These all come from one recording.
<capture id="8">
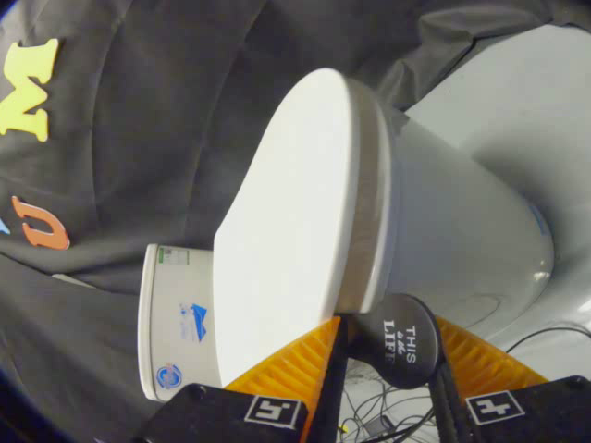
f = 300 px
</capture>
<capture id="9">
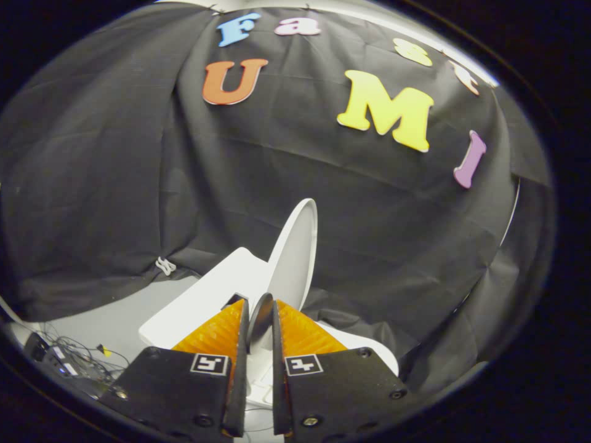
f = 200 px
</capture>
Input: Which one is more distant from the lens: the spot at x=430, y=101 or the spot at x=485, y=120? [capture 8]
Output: The spot at x=430, y=101.
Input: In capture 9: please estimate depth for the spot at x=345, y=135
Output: 78.4 centimetres.
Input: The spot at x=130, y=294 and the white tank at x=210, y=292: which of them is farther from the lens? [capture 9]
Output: The spot at x=130, y=294.
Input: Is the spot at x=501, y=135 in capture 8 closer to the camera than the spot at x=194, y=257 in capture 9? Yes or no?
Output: Yes.
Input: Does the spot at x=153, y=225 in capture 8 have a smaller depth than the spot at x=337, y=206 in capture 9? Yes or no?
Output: No.
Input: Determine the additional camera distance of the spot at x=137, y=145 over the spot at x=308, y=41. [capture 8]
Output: 19.5 centimetres.
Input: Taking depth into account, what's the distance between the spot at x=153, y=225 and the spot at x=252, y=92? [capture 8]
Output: 78.6 centimetres.
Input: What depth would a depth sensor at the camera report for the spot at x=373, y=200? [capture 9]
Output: 86.3 centimetres.
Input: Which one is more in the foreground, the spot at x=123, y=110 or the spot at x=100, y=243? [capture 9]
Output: The spot at x=123, y=110.
